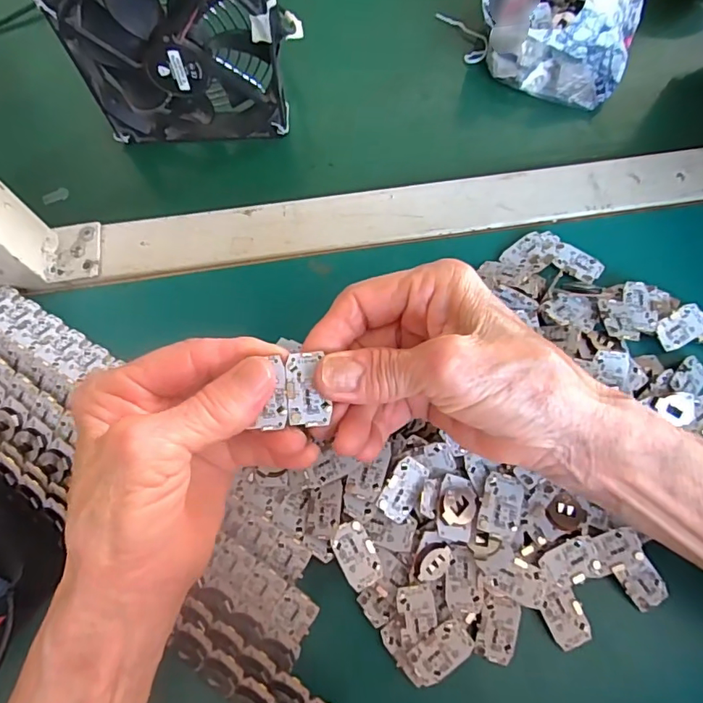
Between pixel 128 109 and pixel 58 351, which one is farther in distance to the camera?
pixel 128 109

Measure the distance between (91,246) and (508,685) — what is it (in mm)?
454

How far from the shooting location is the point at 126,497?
17.2 centimetres

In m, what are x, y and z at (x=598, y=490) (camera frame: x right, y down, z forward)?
(0.097, 0.054, 0.200)

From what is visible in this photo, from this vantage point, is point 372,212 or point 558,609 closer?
point 558,609

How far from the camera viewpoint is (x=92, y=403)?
0.192 metres

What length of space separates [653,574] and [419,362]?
0.575ft

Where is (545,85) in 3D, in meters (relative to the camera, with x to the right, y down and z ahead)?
(0.142, -0.195, 0.361)

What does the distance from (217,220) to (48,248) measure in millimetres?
107

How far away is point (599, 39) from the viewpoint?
0.335 m

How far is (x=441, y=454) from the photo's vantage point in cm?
25.1

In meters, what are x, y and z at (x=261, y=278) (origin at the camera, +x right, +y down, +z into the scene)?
(-0.059, -0.048, 0.323)

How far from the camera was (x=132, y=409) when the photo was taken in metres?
0.195

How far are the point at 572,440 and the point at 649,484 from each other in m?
0.037

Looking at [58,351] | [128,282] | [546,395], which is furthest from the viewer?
[128,282]

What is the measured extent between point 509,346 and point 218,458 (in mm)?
133

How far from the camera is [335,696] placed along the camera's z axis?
0.450 metres

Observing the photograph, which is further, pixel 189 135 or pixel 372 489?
pixel 189 135

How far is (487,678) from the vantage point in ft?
1.386

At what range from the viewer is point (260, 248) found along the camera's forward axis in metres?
0.318

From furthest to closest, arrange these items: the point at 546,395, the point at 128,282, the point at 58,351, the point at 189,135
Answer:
the point at 189,135, the point at 128,282, the point at 58,351, the point at 546,395

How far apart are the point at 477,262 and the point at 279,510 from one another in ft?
0.614

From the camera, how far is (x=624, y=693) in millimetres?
354
